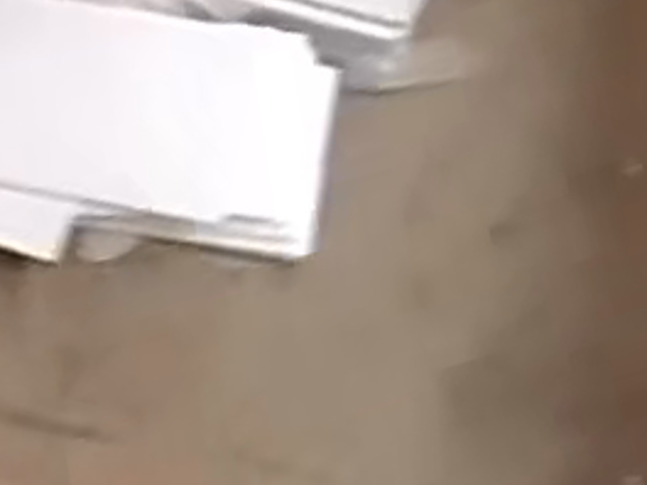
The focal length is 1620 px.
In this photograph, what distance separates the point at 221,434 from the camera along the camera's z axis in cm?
134.4

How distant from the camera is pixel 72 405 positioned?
1.328 m

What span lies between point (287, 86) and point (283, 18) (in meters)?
0.060

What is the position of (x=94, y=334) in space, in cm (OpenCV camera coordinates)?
(-19.1, 7.7, 133.9)

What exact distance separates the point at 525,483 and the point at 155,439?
11.89 inches

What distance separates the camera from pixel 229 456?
134.3cm

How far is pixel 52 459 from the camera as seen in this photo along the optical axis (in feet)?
4.276

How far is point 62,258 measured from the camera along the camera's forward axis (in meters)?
1.331

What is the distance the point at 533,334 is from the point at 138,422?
34.1cm

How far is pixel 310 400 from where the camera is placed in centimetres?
134.6

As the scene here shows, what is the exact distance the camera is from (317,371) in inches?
53.17

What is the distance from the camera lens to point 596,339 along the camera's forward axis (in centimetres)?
140.5

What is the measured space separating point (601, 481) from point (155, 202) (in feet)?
1.452

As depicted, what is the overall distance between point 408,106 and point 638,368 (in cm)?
29.5

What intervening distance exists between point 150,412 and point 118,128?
10.11 inches

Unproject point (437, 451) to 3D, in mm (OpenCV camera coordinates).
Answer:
(92, 171, 1338)

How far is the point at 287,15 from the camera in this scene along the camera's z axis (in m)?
1.378

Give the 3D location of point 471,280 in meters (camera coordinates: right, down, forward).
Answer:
(0.125, 0.032, 1.396)
